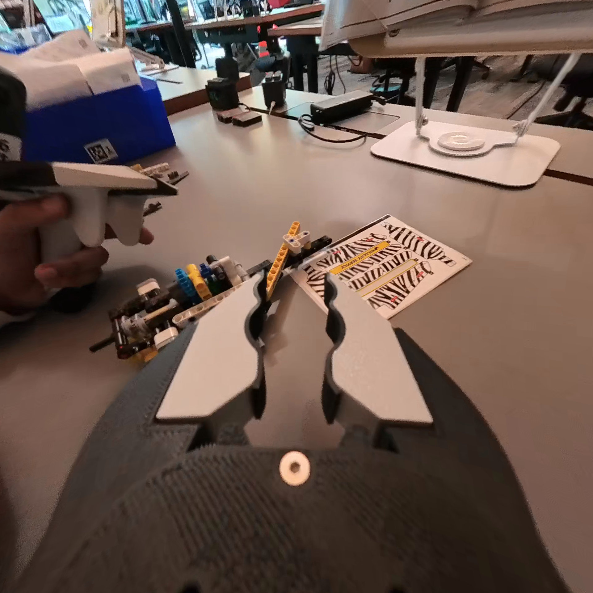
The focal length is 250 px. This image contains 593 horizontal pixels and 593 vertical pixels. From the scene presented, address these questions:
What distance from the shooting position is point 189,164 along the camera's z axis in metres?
0.444

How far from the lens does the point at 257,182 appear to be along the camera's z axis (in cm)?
37.7

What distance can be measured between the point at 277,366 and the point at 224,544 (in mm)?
148

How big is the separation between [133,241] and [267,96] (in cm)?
56.8

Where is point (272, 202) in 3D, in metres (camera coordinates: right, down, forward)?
(-0.033, -0.128, 0.338)

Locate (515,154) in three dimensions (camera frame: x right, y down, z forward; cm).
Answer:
(30.5, -19.9, 34.7)

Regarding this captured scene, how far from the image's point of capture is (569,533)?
0.119 metres

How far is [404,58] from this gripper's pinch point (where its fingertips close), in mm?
2589

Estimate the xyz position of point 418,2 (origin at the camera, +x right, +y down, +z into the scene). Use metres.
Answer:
(0.115, -0.276, 0.234)

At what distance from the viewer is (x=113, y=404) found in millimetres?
66

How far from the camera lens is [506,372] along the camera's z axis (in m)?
0.169

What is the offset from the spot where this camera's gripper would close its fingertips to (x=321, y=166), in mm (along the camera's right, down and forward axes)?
(39, -189, 238)

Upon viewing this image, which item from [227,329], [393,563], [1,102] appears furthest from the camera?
[1,102]

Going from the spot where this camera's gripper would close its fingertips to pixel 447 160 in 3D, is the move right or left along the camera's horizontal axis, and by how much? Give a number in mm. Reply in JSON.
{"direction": "right", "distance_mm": 217}

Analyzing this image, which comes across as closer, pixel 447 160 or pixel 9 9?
pixel 447 160

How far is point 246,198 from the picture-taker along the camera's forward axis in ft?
1.150

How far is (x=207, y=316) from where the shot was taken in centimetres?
9.7

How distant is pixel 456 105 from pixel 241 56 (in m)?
2.585

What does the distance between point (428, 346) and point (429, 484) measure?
157 mm

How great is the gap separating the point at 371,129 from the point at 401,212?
10.87 inches

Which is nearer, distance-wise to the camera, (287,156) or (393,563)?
(393,563)

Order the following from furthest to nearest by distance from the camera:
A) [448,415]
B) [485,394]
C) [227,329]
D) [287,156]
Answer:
[287,156]
[485,394]
[227,329]
[448,415]

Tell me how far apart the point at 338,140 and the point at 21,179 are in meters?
0.435

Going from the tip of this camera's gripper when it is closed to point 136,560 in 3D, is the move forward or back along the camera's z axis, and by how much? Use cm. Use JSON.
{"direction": "back", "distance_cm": 11.4}

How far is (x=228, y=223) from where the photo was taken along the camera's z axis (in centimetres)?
31.5

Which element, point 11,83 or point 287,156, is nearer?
point 11,83

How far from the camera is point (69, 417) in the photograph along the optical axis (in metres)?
0.178
